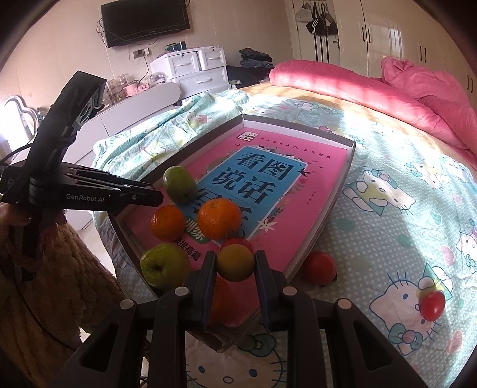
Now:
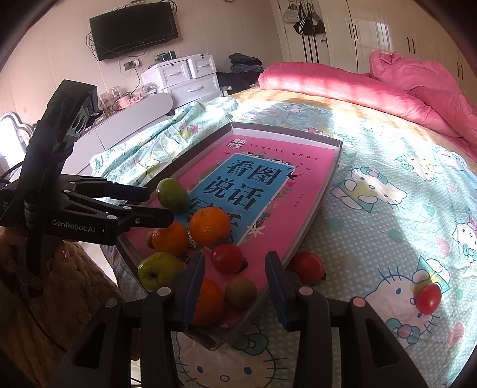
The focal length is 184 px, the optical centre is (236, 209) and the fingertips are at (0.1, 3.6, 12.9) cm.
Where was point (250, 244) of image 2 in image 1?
[261, 240]
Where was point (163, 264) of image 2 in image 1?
[168, 256]
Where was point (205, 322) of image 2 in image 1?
[213, 321]
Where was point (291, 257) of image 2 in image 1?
[305, 255]
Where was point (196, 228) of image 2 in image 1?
[205, 220]
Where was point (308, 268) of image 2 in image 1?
[319, 268]
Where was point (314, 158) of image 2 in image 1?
[327, 156]
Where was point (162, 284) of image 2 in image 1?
[168, 279]
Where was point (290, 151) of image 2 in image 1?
[302, 147]
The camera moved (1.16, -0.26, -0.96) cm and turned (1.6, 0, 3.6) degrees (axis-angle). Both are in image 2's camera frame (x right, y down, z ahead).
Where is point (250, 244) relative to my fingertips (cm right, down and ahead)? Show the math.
Same point in image 1: (261, 240)
Lens distortion: small
Corrected for the turn = (261, 240) rotated by (-1.6, 0, -3.6) degrees = (263, 244)
Parallax in x = 263 − 250 = 13 px
Pixels from centre = 263 − 236 = 27 px
Depth = (focal length × move right − pixels from centre × move ahead) ÷ parallax = (184 × 1.16 − 27 × (-0.96)) ÷ 13 = (213.44 − (-25.92)) ÷ 13 = 239.36 ÷ 13 = 18.4 cm
Right of the camera = (x − centre x) × depth ÷ focal length = (250 − 236) × 18.4 ÷ 184 = 1.4 cm
Down from the camera = (y − centre y) × depth ÷ focal length = (244 − 209) × 18.4 ÷ 184 = 3.5 cm
From the fingertips = (right, down, depth) − fingertips = (1.4, 3.5, 18.4) − (0.1, 3.6, 12.9) = (1.3, -0.1, 5.5) cm
Between the fingers? no
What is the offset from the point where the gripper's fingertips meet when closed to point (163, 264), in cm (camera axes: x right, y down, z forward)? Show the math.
Same point in image 1: (168, 256)
Lens distortion: small
Corrected for the turn = (168, 256) rotated by (-1.6, 0, -3.6) degrees = (171, 266)
Parallax in x = 171 − 163 = 8 px, too small to triangulate
Estimated depth ≈ 14.1 cm
Right of the camera ≈ -6.2 cm
Down from the camera ≈ 4.7 cm
From the fingertips = (right, down, depth) − fingertips = (-6.2, 4.7, 14.1) − (0.1, 3.6, 12.9) = (-6.3, 1.1, 1.2) cm
Between the fingers? no
